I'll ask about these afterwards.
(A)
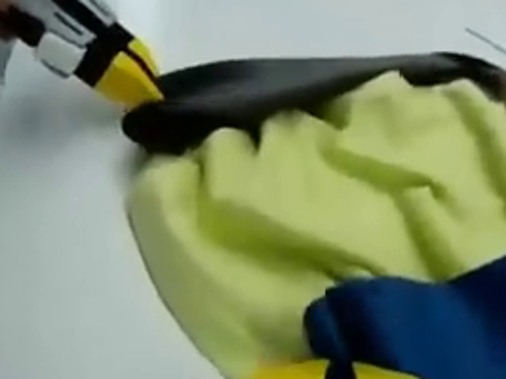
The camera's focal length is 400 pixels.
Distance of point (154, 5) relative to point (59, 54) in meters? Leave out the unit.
0.297

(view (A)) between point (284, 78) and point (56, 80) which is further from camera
point (56, 80)

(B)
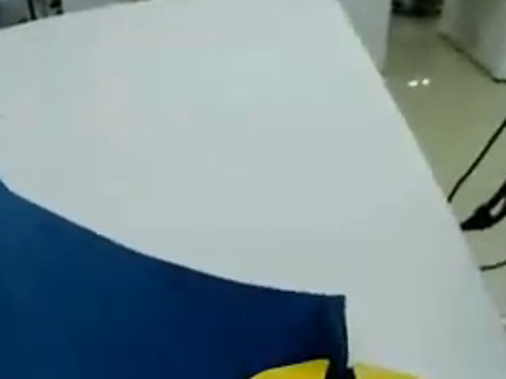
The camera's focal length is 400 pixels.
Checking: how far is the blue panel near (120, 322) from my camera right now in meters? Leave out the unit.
0.184

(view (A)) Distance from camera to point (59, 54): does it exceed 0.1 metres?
Yes.

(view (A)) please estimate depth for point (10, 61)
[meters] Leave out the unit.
0.385

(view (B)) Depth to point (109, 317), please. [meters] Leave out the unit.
0.188

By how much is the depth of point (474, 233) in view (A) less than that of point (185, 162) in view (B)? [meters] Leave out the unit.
0.136

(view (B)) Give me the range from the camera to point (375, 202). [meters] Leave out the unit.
0.259

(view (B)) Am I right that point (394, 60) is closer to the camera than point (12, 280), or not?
No.

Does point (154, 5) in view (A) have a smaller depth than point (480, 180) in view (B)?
Yes.

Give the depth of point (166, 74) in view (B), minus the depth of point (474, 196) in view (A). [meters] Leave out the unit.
0.275

